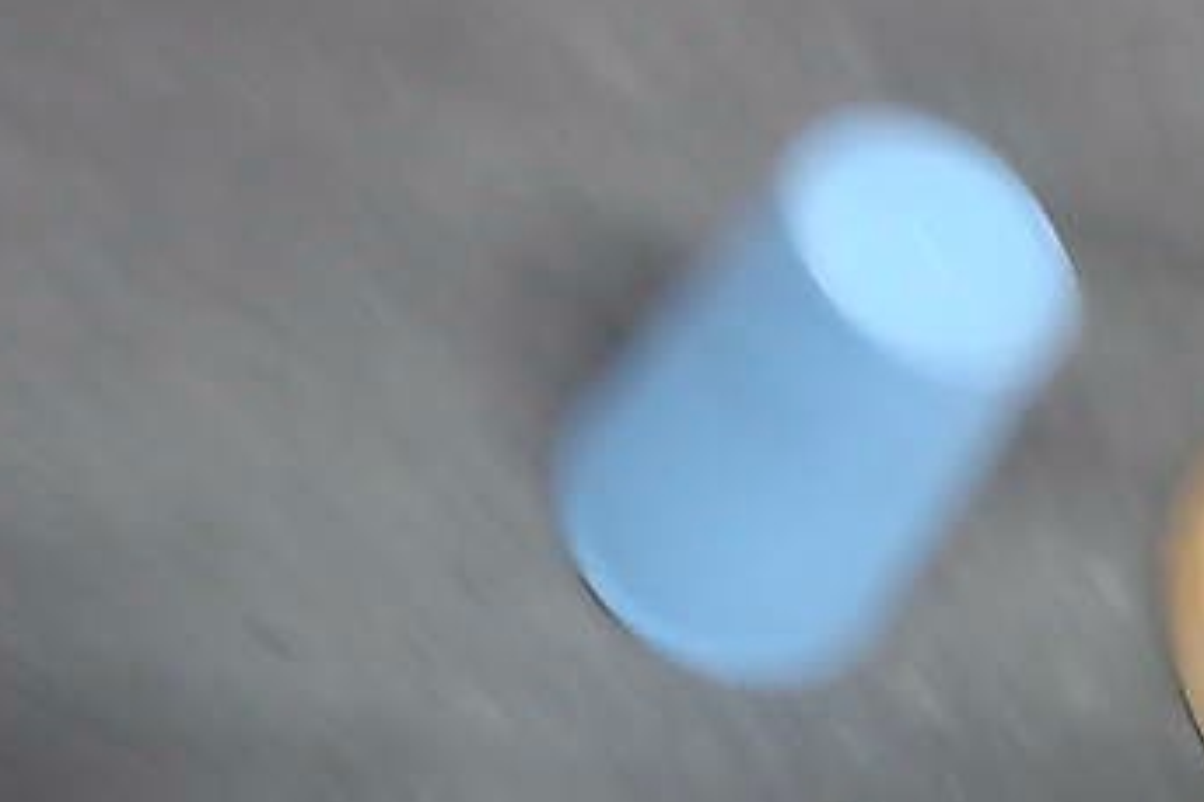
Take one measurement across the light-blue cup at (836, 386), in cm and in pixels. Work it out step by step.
Physical size ≈ 12.8 cm
Edges: (635, 629), (1014, 174)
Apparent size = sqrt((1014 - 635)^2 + (629 - 174)^2) = 592 px
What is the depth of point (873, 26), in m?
0.491
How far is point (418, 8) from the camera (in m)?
0.428
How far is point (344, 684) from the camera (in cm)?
32.6
